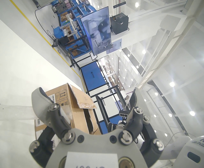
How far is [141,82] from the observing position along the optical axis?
5134 mm

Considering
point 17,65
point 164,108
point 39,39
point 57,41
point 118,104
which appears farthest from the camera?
point 164,108

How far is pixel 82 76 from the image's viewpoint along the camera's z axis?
4.01 meters

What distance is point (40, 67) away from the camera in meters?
0.42

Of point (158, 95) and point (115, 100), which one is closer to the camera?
point (115, 100)

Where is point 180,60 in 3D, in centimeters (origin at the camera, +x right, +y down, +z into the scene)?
(413.4, -127.1, 347.2)

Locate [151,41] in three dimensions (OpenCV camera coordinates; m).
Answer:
(3.027, -2.459, 4.067)

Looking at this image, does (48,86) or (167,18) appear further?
(167,18)

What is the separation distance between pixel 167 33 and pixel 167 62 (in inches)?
62.17

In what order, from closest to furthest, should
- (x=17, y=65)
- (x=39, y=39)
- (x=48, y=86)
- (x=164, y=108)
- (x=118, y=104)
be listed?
(x=17, y=65), (x=48, y=86), (x=39, y=39), (x=118, y=104), (x=164, y=108)

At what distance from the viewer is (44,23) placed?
2.20 m

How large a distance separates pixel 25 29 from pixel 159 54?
5.40 m

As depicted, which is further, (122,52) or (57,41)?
(122,52)

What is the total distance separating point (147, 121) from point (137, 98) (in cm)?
2.9

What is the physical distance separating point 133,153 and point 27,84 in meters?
0.41

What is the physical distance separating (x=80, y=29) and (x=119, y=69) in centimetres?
388.1

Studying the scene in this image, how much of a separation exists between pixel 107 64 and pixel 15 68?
572.0 centimetres

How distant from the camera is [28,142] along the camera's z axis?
210 millimetres

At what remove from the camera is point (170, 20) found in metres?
2.79

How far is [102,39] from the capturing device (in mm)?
2593

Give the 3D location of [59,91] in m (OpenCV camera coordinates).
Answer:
(-0.145, 0.023, 0.287)

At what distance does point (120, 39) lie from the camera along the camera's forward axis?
333.6 cm

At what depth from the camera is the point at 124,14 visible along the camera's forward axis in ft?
9.32
